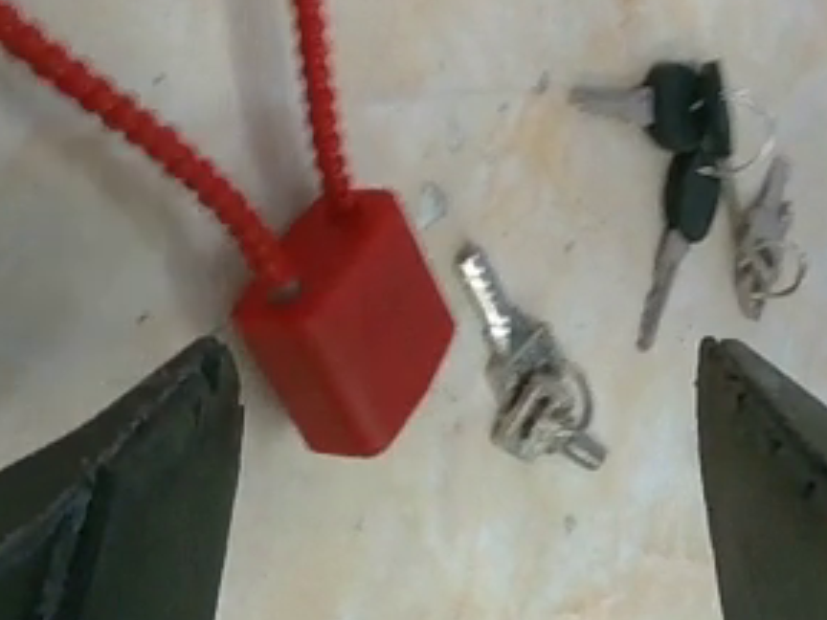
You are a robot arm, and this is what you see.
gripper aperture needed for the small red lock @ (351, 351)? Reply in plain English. Best guess: 1.3 in.
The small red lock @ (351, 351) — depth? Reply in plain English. Roughly 6.8 in.
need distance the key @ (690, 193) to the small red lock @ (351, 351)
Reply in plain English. My estimate is 5.3 in.
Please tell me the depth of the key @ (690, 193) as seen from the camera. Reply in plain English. I'd estimate 11.1 in.
